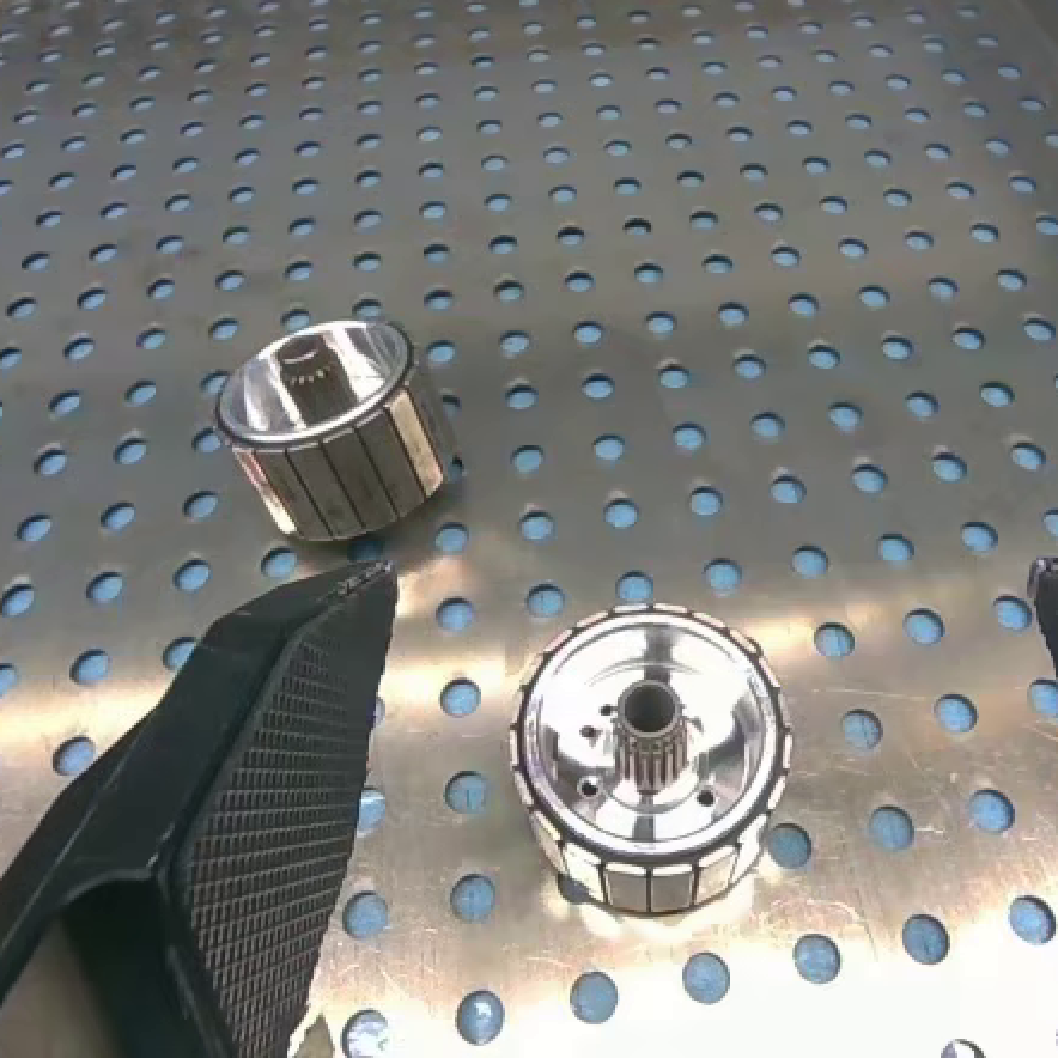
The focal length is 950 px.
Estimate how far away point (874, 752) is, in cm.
18.7
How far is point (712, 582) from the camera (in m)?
0.212
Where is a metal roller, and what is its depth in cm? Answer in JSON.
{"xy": [331, 422], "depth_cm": 19.9}
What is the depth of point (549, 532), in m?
0.220
